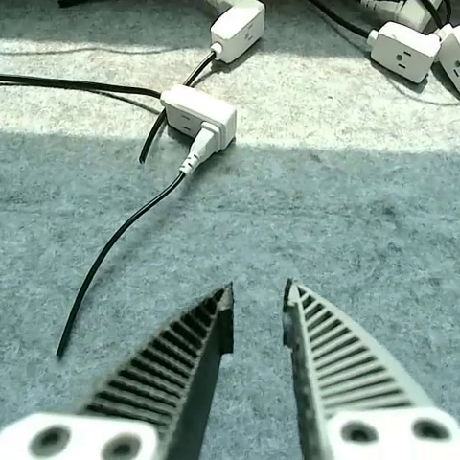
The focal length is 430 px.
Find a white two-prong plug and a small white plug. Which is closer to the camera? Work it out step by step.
White two-prong plug: at (200, 115), depth ≈ 28.3 cm
Small white plug: at (236, 31), depth ≈ 33.3 cm
Depths: 28.3 < 33.3
Answer: white two-prong plug
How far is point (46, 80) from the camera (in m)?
0.307
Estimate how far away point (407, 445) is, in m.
0.070
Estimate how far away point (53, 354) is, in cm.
23.8
